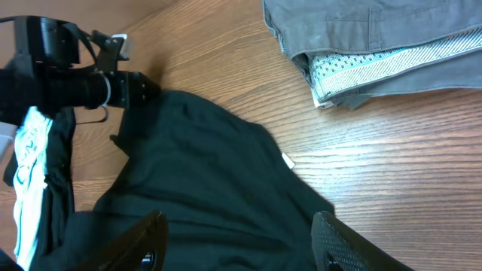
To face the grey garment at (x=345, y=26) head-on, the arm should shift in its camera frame up.
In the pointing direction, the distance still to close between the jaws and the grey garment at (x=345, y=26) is 211mm.
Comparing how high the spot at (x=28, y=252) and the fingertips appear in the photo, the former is lower.
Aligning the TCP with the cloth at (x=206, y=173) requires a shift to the left.
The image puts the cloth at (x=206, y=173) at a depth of 434mm.
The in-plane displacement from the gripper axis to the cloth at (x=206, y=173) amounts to 59mm to the left and 172mm down.
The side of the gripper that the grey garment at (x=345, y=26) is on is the right.
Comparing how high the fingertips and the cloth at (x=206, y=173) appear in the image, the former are lower.
